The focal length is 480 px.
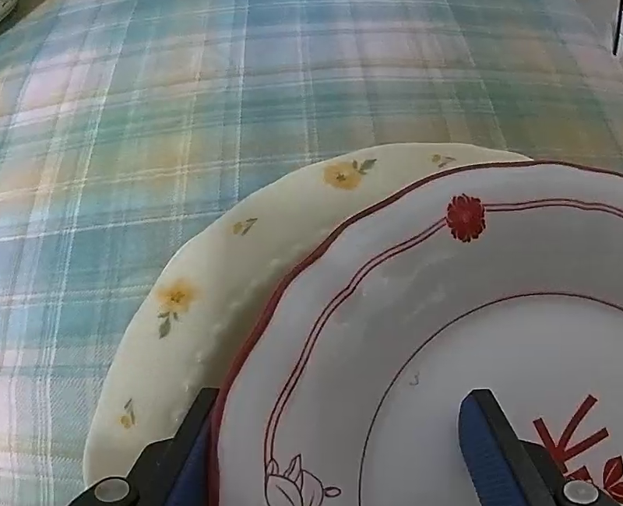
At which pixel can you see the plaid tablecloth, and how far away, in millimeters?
(182, 55), 235 millimeters

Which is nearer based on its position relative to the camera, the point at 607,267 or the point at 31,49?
the point at 607,267

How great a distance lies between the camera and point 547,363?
12.3 centimetres

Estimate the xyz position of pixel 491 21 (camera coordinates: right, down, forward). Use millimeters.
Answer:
(104, -139, 246)

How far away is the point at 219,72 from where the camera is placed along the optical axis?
0.227 metres

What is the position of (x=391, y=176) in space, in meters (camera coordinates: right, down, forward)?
(0.024, -0.024, 0.144)

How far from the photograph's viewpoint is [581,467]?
0.107 metres

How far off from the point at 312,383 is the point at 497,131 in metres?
0.157

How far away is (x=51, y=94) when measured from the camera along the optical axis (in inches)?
8.97

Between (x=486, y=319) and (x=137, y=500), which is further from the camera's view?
(x=486, y=319)

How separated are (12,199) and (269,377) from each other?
173 mm

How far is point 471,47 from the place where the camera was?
0.234m

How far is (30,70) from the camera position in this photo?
0.789ft

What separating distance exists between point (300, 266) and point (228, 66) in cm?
15.4

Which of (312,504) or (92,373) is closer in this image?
(312,504)

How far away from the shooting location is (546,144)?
0.665 feet

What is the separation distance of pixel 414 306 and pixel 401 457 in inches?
1.60

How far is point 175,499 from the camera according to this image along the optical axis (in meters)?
0.079
